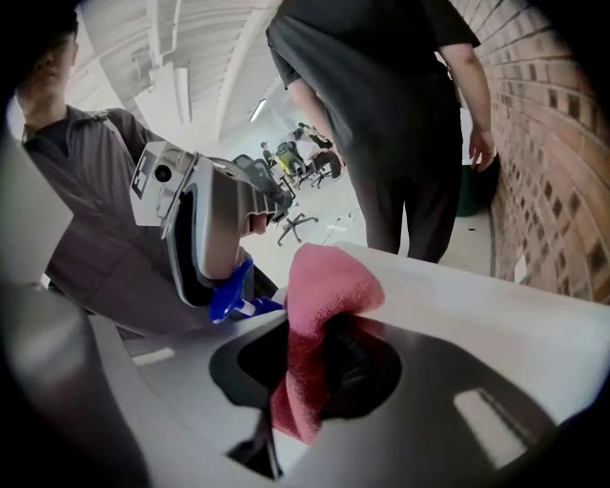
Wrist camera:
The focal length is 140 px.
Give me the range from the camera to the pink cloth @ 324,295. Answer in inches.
3.0 in
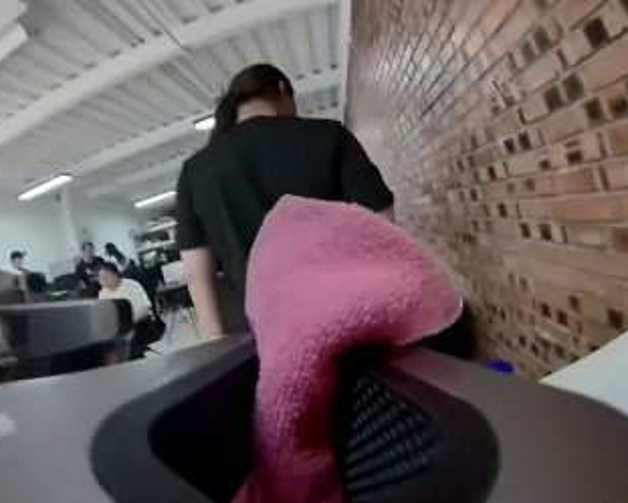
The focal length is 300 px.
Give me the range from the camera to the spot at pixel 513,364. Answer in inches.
42.9 in
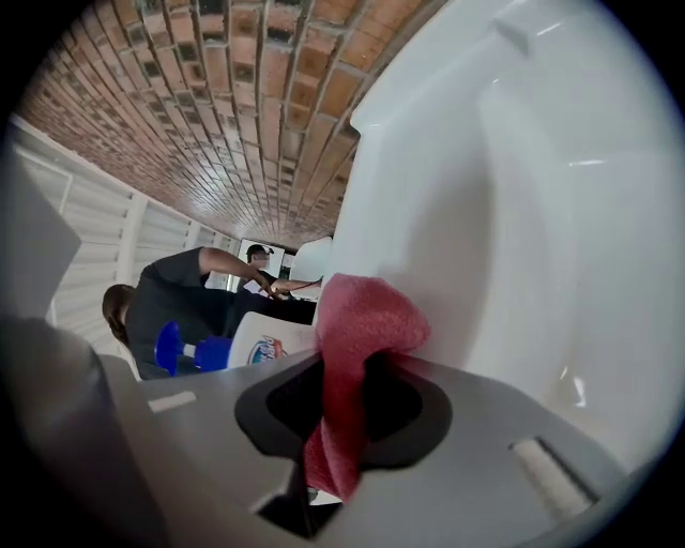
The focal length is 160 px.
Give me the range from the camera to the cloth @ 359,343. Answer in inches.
3.1 in
